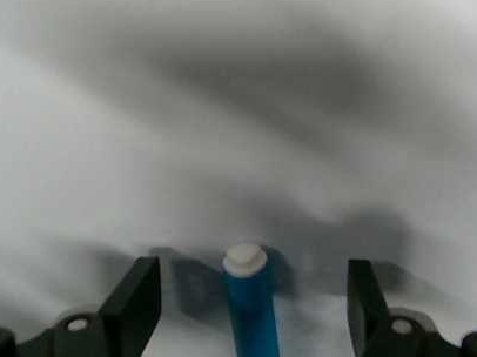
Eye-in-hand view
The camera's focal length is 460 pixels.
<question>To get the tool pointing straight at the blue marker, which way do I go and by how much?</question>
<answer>Left: 0.0 in and down: 0.4 in.</answer>
